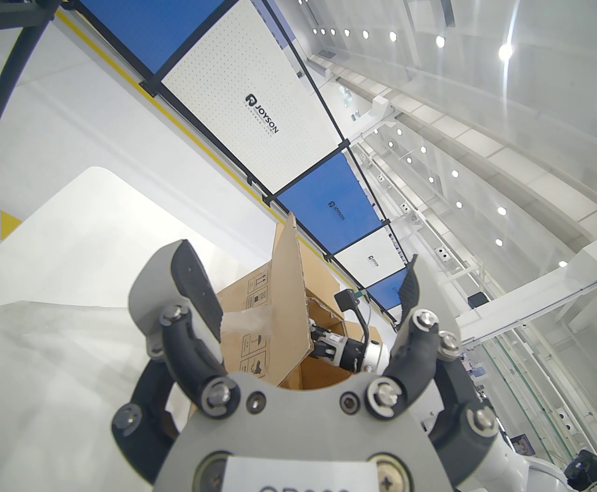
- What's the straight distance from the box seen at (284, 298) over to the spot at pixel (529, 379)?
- 35.3 ft
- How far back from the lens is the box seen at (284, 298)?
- 1.0 ft
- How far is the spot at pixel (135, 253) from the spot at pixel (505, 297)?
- 25.4 ft
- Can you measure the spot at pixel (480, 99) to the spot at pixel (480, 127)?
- 3.1 ft
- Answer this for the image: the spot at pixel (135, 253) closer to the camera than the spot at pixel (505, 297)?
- yes
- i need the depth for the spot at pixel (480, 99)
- 22.0 ft
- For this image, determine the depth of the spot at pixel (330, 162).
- 8.1 ft
